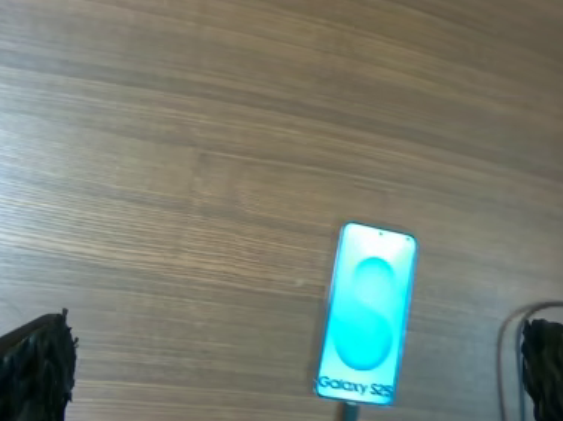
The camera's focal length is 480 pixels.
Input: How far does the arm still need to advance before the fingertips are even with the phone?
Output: About 261 mm along the axis.
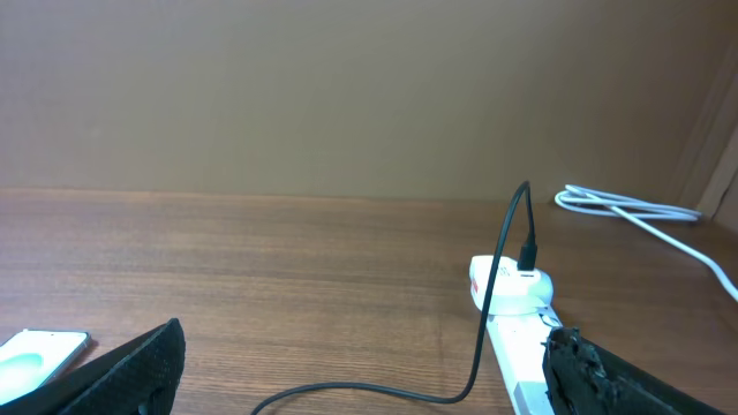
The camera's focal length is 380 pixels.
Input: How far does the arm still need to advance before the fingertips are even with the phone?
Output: About 162 mm along the axis.
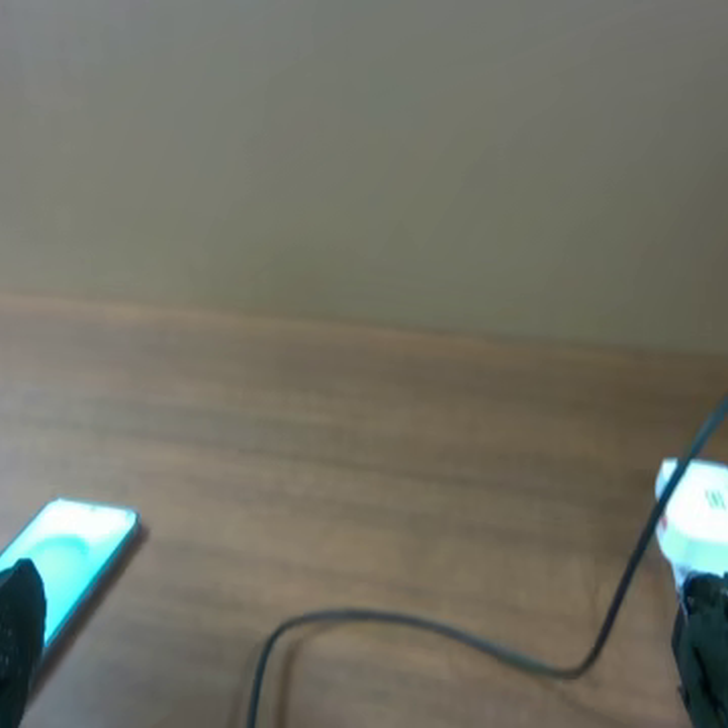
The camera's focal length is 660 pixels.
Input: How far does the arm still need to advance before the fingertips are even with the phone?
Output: About 252 mm along the axis.
